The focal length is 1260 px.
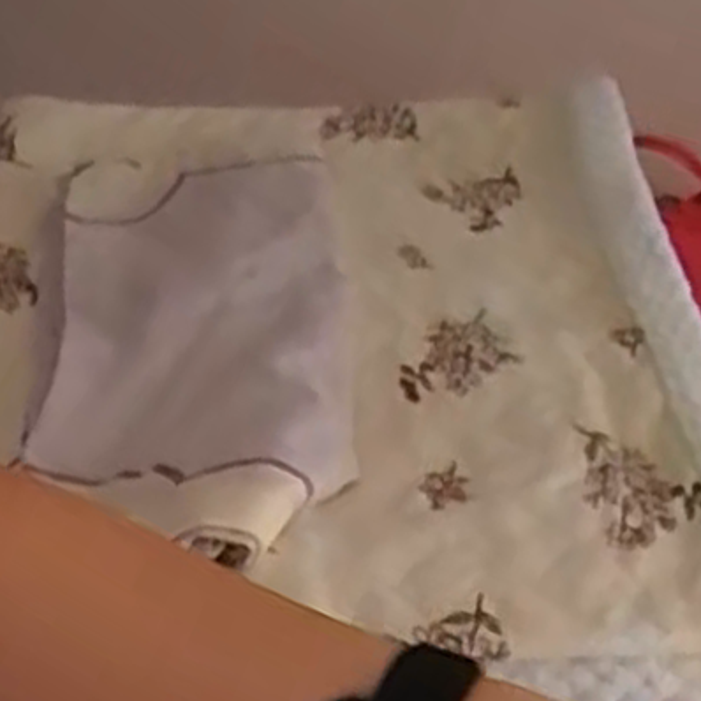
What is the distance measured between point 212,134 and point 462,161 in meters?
0.175

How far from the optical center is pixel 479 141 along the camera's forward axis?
87.0 centimetres

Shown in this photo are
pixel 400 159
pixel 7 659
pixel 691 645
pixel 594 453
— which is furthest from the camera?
pixel 400 159

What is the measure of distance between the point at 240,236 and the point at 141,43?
0.459 metres

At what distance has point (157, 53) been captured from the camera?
1125 millimetres

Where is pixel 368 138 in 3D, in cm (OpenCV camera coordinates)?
(1.3, -14.9, 88.5)

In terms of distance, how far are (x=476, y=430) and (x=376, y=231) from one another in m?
0.211

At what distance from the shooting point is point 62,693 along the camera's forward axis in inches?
13.48

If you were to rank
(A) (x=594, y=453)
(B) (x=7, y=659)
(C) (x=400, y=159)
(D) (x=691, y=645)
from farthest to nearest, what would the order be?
(C) (x=400, y=159)
(A) (x=594, y=453)
(D) (x=691, y=645)
(B) (x=7, y=659)

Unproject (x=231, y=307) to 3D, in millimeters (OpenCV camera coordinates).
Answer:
(-64, -23, 682)

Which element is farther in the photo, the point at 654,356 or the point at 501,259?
the point at 501,259

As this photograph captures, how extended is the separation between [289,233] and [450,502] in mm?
221

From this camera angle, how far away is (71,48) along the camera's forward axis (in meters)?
1.182

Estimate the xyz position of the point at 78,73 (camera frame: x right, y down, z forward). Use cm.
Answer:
(-26.2, -26.7, 120.5)

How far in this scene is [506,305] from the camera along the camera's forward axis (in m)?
0.742

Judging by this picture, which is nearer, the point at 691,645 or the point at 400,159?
the point at 691,645

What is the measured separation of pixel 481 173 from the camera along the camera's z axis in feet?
2.823

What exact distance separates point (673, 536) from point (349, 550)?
150 millimetres

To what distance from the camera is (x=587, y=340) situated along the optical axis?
70.3 cm

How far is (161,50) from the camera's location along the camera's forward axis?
111.8cm

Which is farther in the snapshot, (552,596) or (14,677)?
(552,596)

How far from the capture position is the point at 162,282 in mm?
701

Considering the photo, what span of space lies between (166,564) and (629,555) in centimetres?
27.3
